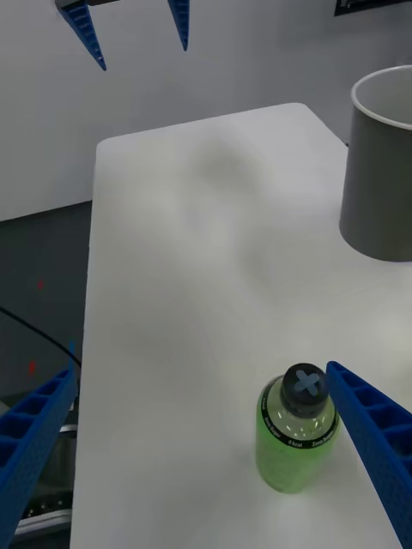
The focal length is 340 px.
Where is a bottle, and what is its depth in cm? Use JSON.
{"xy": [296, 422], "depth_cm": 23.1}
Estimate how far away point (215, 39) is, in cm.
153.5
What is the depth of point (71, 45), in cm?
143.0
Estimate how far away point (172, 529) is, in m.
0.335
